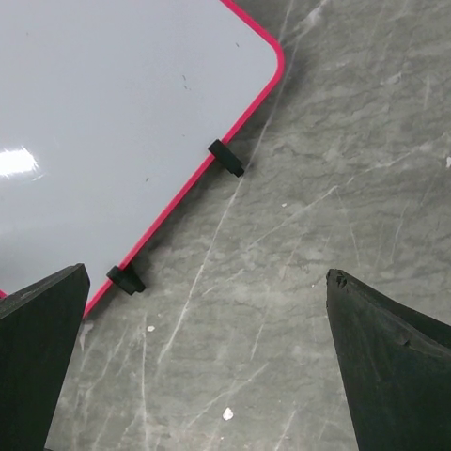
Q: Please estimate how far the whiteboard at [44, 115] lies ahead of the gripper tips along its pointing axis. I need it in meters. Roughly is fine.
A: 0.23 meters ahead.
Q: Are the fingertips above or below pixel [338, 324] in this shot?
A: In the shot, the fingertips are above pixel [338, 324].
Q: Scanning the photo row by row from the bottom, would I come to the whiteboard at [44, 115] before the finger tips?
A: No.
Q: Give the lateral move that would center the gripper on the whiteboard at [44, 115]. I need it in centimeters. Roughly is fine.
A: Best guess: 15 centimeters left.
